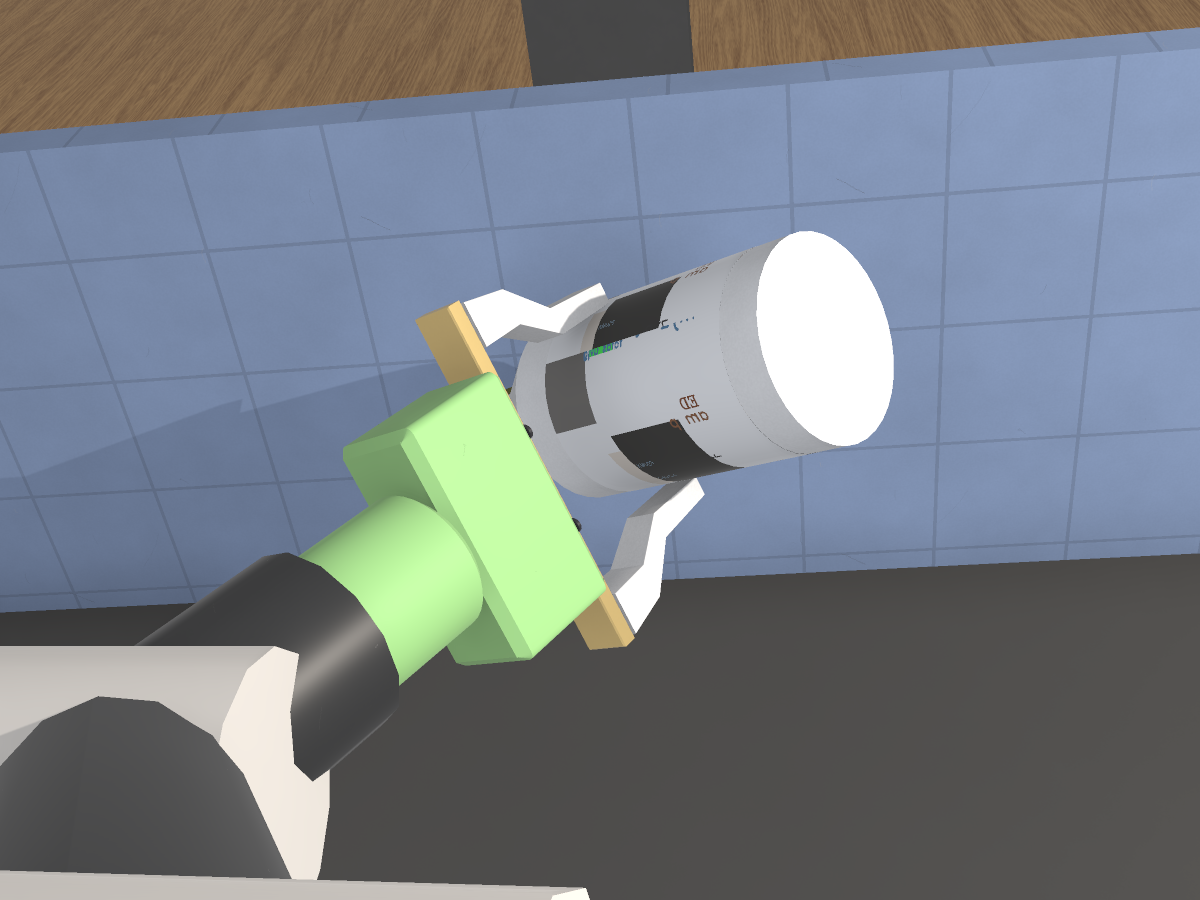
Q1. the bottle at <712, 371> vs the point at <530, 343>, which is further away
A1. The point at <530, 343>.

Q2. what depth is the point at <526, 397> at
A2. 48.8 cm.

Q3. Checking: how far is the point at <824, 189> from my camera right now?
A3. 51.1 cm.

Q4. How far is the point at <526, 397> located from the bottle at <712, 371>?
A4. 8.7 cm.

